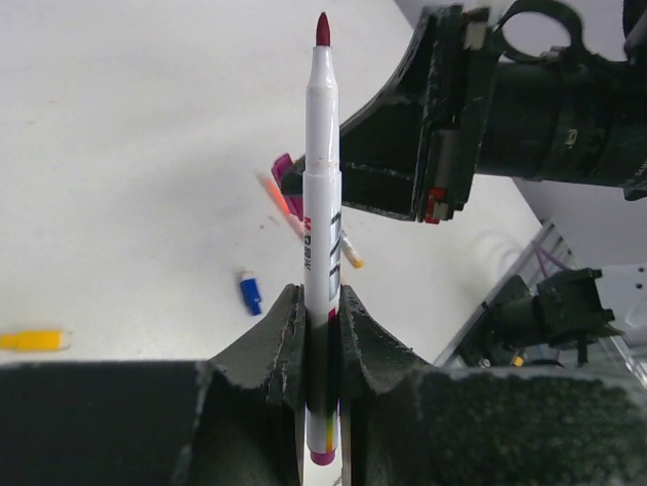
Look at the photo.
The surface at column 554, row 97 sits 7.1 in from the camera.
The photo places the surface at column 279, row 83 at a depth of 19.4 in.
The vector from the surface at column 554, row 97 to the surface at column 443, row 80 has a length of 2.0 in.
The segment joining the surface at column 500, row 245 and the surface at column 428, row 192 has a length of 18.9 in.
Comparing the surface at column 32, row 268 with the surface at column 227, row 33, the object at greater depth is the surface at column 227, row 33.
